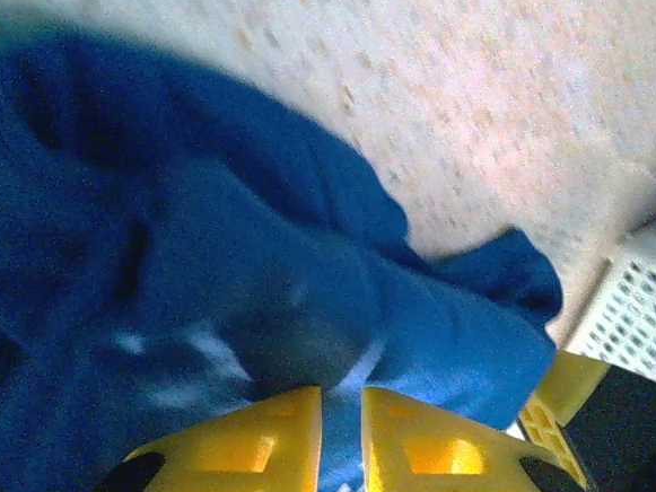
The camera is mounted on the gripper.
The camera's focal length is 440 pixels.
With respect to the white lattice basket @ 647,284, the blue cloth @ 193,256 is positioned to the left in the frame.
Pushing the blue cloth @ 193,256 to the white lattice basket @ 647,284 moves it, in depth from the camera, farther
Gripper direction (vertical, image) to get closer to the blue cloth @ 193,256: up.
